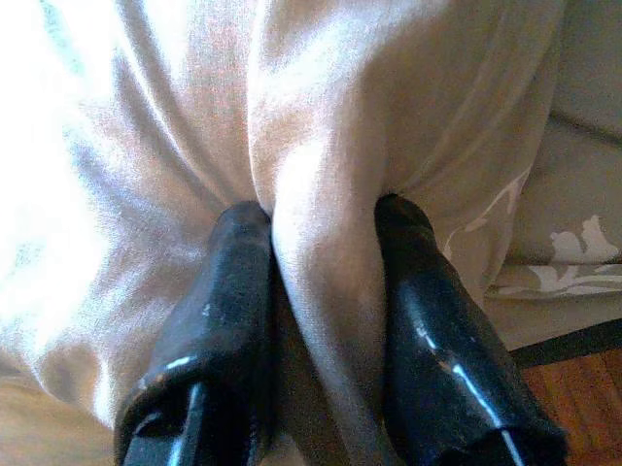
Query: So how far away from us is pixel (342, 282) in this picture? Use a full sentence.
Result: Pixel (342, 282) sits 6.1 centimeters from the camera.
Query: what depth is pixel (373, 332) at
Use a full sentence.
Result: The range from the camera to pixel (373, 332) is 6.1 centimeters.
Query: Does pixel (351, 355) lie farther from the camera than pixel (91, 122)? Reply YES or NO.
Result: NO
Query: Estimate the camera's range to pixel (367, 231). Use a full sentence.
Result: Seen from the camera, pixel (367, 231) lies at a depth of 6.2 centimeters.
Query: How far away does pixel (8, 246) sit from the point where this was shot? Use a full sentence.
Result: From the lens, pixel (8, 246) is about 10.2 centimeters away.
